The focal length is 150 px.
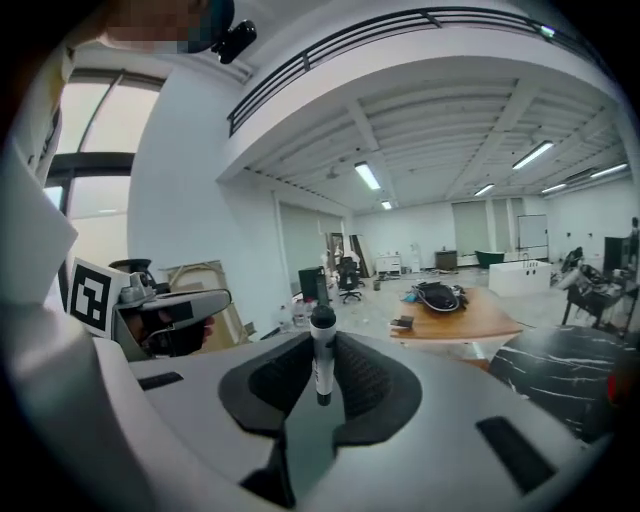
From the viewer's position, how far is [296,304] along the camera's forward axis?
9.585 feet

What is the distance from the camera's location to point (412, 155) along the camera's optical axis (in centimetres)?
226.3

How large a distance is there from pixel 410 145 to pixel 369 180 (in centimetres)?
95.5

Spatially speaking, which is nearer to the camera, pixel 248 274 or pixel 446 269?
pixel 248 274

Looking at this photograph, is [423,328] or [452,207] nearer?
[423,328]

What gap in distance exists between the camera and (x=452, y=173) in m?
2.824

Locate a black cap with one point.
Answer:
(322, 318)

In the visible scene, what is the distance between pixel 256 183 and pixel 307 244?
76.31 inches

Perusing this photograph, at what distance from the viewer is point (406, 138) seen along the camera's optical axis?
1.794 m

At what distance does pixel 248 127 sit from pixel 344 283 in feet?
11.660

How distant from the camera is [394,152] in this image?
220.8 cm

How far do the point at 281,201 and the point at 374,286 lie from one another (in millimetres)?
3826

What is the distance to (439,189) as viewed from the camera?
3.900 metres

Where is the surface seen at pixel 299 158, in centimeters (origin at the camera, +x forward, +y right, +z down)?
(221.7, -40.1, -163.2)

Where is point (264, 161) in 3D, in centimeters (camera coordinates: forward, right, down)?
(211.5, -95.8, -155.3)

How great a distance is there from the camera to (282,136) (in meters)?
1.355

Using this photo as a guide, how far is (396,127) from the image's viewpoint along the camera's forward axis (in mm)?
1577

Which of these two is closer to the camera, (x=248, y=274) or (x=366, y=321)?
(x=248, y=274)
